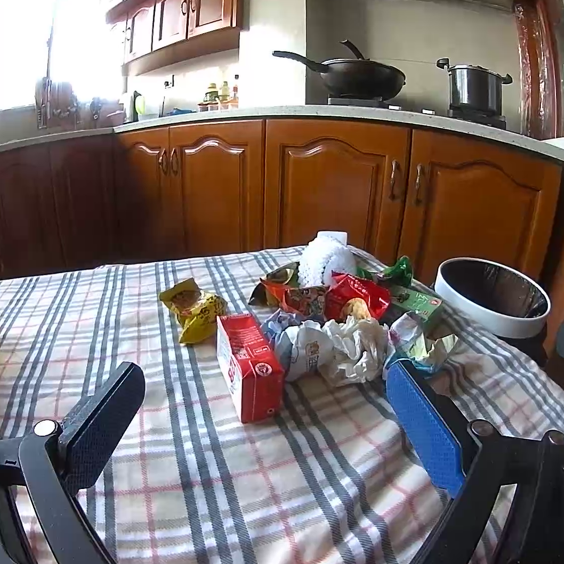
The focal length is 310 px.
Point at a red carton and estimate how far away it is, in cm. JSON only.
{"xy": [248, 369], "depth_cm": 20.4}
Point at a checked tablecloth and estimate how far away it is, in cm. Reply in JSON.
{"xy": [227, 449], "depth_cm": 19.1}
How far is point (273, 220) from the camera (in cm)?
102.0
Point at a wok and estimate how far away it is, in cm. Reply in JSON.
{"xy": [358, 77], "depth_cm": 84.4}
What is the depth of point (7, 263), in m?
1.02
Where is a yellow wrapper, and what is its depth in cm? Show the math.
Location: (193, 309)
Edges: (183, 280), (210, 338)
Apparent size = √((210 − 183)² + (338 − 280)²) = 64 px
Actual size ≈ 6.6 cm
Distance = focal length × actual size ÷ apparent size = 310 × 6.6 ÷ 64 = 32.0 cm
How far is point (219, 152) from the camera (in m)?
1.03
